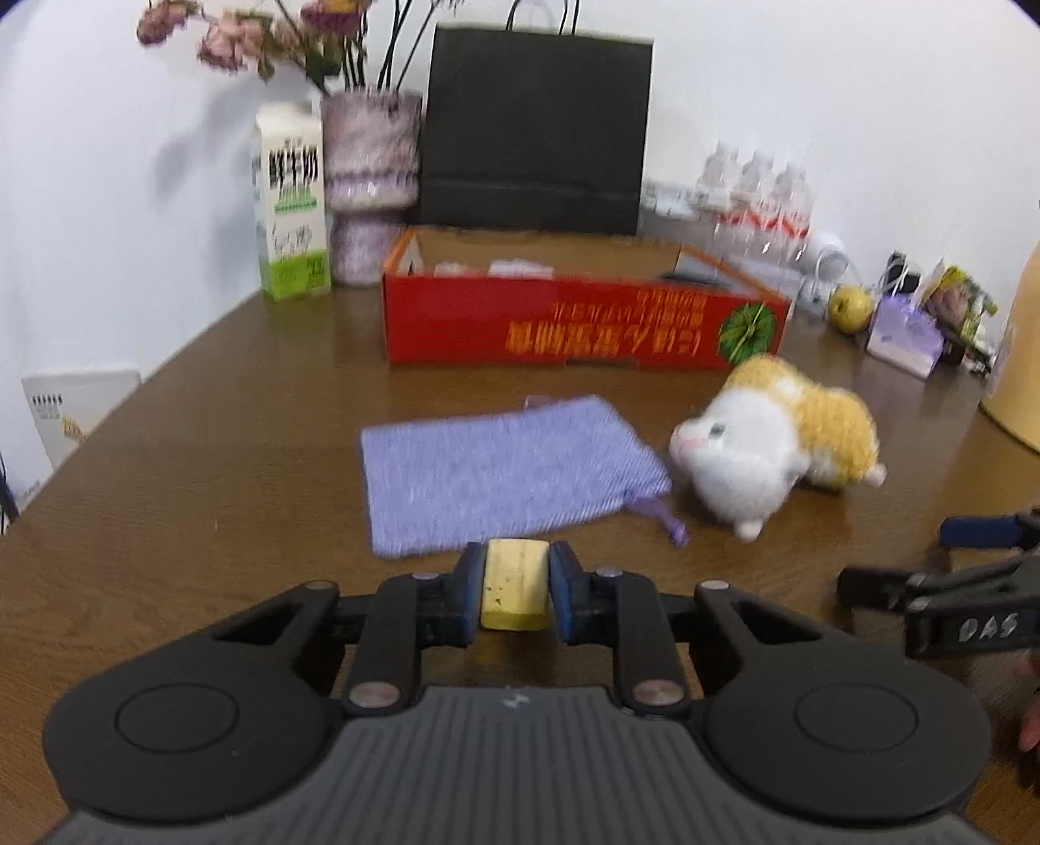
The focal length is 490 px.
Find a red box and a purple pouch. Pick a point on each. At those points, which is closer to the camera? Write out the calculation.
Red box: at (585, 325), depth: about 34.0 cm
Purple pouch: at (507, 474), depth: about 23.2 cm
Depths: 23.2 < 34.0
Answer: purple pouch
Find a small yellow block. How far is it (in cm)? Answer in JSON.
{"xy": [513, 585], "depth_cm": 12.5}
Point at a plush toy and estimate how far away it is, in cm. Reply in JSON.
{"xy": [773, 442], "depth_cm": 19.6}
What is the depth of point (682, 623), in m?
0.095
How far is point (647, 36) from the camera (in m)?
0.477
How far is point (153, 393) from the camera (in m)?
0.296
